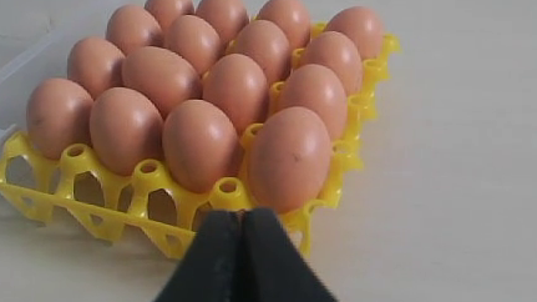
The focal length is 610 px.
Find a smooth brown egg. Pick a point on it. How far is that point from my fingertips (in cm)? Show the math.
Where the fingertips would meet: pixel (238, 256), depth ≈ 12.0 cm
Smooth brown egg: pixel (131, 28), depth ≈ 43.8 cm
Forward = object depth - fingertip depth = 43.8 - 12.0 = 31.8 cm
Right of the fingertips ≈ -7.3 cm
Down from the fingertips ≈ -7.3 cm
Total distance = √(forward² + right² + down²) = √(31.8² + (-7.3)² + (-7.3)²) = 33.4 cm
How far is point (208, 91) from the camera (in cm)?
37.3
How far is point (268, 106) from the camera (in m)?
0.379
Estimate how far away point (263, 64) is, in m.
0.402
